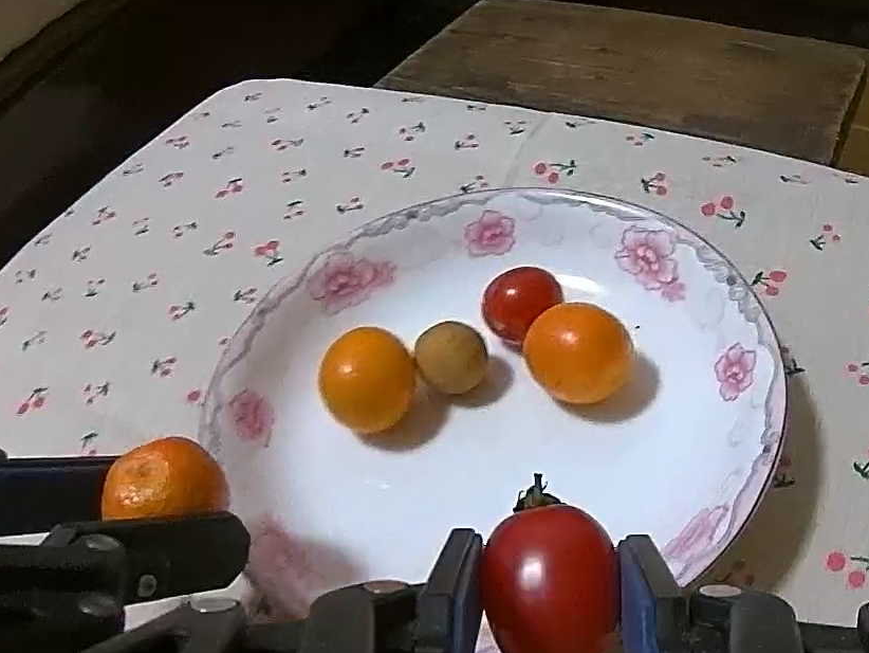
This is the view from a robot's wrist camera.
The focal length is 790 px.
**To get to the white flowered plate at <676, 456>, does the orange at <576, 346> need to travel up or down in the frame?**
down

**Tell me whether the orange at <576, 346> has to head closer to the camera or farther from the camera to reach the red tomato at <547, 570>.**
closer

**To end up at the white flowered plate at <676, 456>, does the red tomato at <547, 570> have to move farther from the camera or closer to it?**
farther

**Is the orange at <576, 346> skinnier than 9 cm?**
yes

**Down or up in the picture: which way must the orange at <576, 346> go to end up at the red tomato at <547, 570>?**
down

